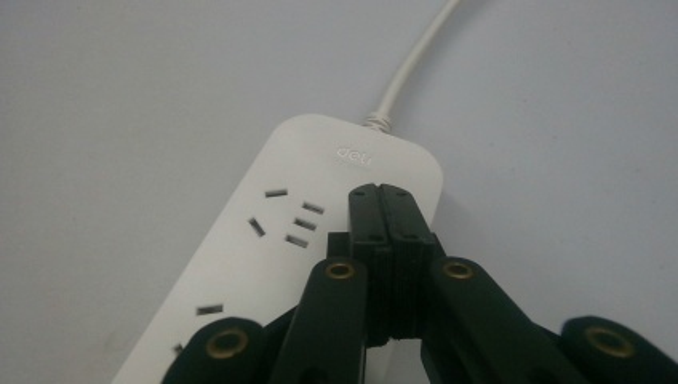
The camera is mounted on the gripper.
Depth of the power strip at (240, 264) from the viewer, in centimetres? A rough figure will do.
11 cm, roughly.
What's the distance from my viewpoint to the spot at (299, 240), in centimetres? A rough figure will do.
Depth: 12 cm.
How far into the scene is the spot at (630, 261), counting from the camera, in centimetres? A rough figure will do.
It's about 14 cm away.
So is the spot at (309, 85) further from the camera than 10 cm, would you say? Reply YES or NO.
YES
